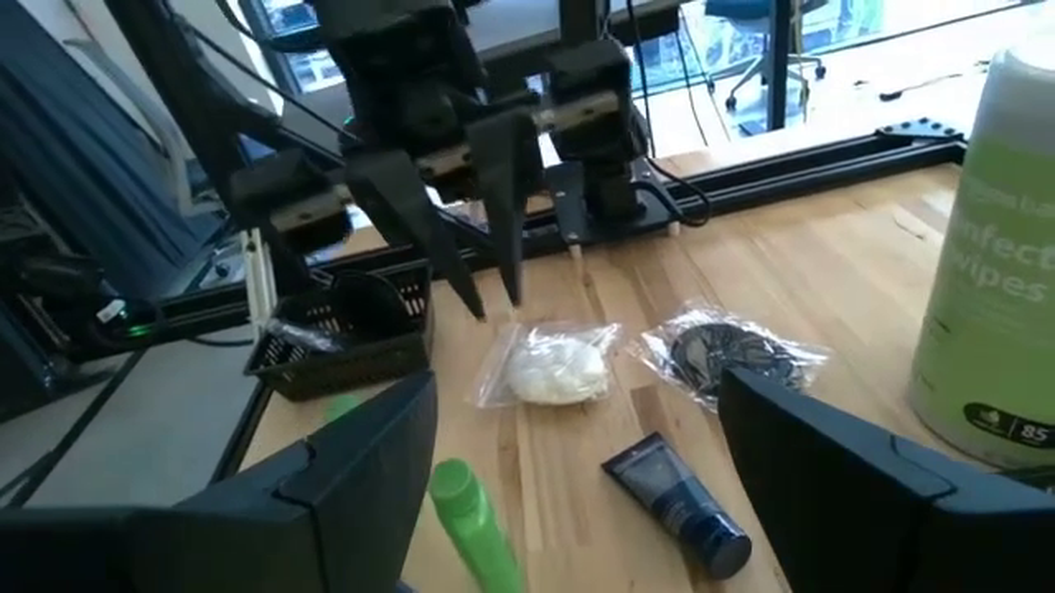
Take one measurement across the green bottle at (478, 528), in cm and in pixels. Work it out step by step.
Actual span ≈ 2.2 cm
Edges: (452, 540), (496, 520)
Span in pixels = √((496 − 452)² + (540 − 520)²) = 48 px
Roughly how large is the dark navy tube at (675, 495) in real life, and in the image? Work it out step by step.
Actual span ≈ 9.8 cm
Edges: (628, 448), (743, 563)
Span in pixels = √((743 − 628)² + (563 − 448)²) = 163 px
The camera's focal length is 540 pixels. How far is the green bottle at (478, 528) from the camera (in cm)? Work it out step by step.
Distance from the camera = focal length × actual span / span in pixels = 540 × 2.2 / 48 = 24.8 cm
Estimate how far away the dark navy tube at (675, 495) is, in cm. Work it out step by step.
Distance from the camera = focal length × actual span / span in pixels = 540 × 9.8 / 163 = 32.5 cm
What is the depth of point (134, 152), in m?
2.46
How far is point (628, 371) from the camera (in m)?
0.42
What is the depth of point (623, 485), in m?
0.33
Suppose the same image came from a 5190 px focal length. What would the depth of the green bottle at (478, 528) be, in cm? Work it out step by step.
Distance from the camera = focal length × actual span / span in pixels = 5190 × 2.2 / 48 = 237.9 cm
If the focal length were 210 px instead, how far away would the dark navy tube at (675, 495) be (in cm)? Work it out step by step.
Distance from the camera = focal length × actual span / span in pixels = 210 × 9.8 / 163 = 12.6 cm
